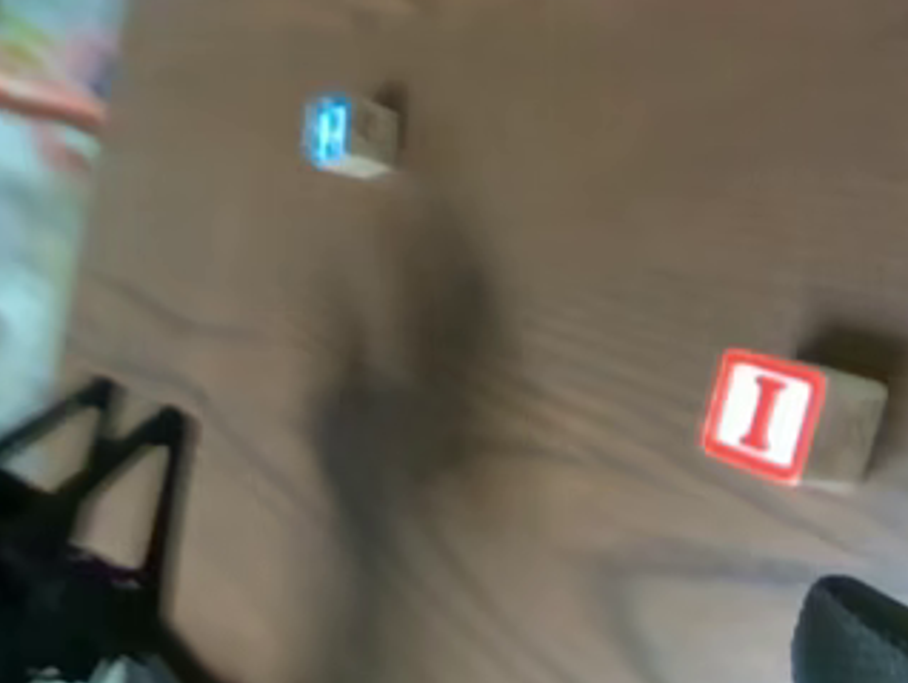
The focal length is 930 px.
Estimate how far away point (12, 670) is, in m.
0.32
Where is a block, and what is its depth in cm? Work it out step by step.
Location: (792, 410)
Edge pixels: (776, 481), (808, 363)
Span in the image = √((808 - 776)² + (481 - 363)²) = 122 px
Real span ≈ 3.1 cm
Depth = focal length × real span / span in the image = 930 × 3.1 / 122 = 23.6 cm
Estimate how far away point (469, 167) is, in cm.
39.7
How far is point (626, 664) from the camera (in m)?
0.30
